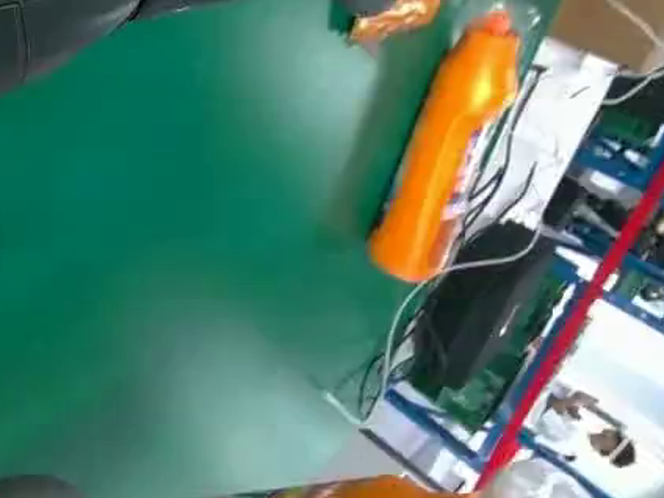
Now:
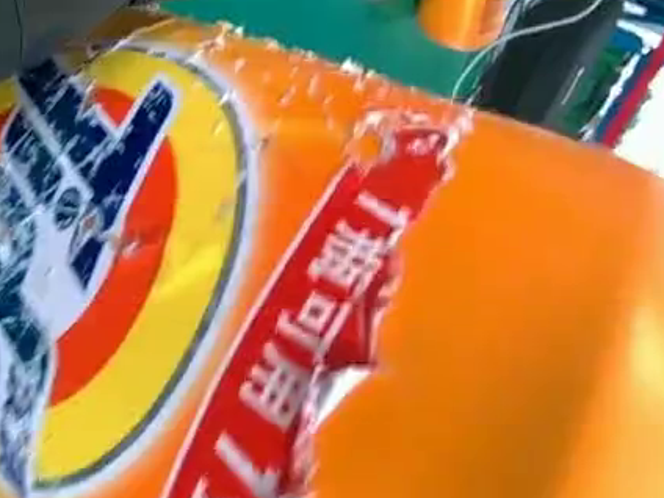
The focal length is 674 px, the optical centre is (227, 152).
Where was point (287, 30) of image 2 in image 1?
[246, 259]
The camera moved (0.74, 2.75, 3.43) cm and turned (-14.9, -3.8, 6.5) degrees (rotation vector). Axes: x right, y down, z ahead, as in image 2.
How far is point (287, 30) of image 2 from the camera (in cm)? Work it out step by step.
Match in image 1: (246, 259)
Lens distortion: small
Corrected for the turn = (246, 259) rotated by (14.9, 3.8, -6.5) degrees = (293, 78)
Shift in y = 78 - 30 = 48 px
Pixels from centre = 78 - 152 = -74 px
Depth = (focal length * move down - pixels from centre * move ahead) / shift = (674 * 2.75 - (-74) * 3.43) / 48 = (1853.5 - (-253.82)) / 48 = 2107.32 / 48 = 43.9 cm
